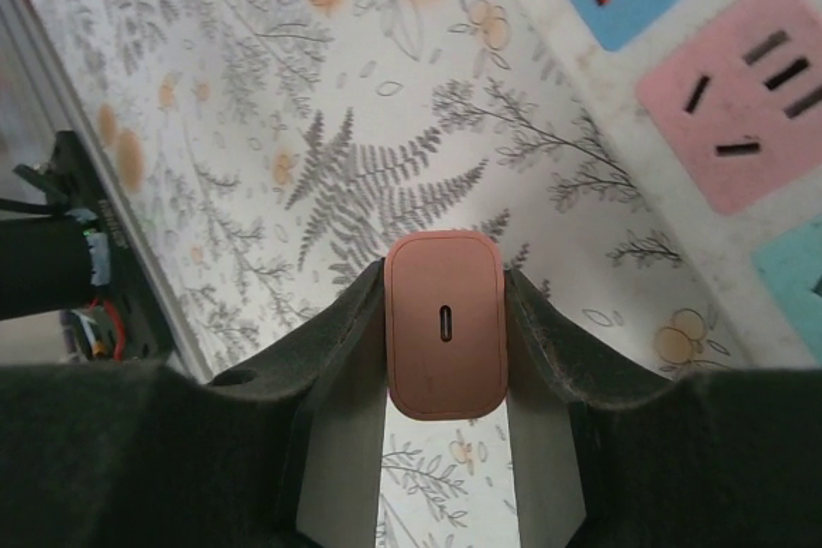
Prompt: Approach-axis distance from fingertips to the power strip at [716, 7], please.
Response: 17mm.

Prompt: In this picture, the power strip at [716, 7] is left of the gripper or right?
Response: That's right.

